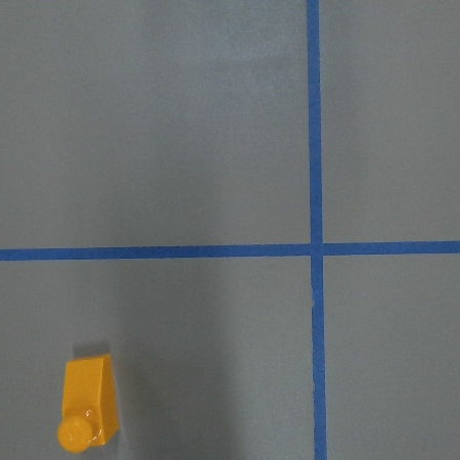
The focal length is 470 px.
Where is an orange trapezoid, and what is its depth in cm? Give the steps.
Pixel: (90, 406)
Opposite edges: (81, 357), (90, 447)
Apparent size = sqrt((90 - 81)^2 + (447 - 357)^2) = 90 px
True size: about 6.9 cm
Distance from the camera = focal length * true size / apparent size = 470 * 6.9 / 90 = 36.0 cm
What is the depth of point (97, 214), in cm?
40.0
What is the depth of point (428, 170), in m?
0.379
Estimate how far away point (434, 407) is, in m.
0.374
